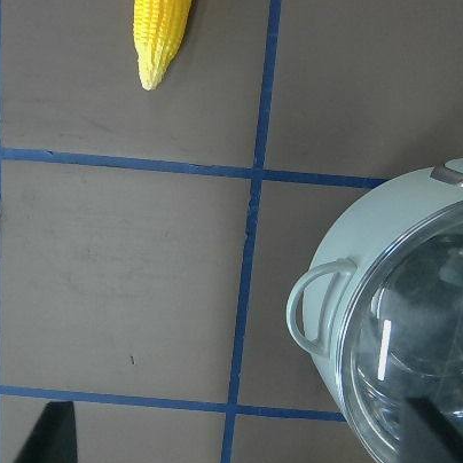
> How far ahead along the tool axis is the corn from the TCP? No need to be exact.
28 centimeters
> How far ahead along the tool axis is the pot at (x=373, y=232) from the TCP? No need to be exact.
23 centimeters
> How far ahead along the tool axis is the lid from the TCP? No need to be exact.
28 centimeters
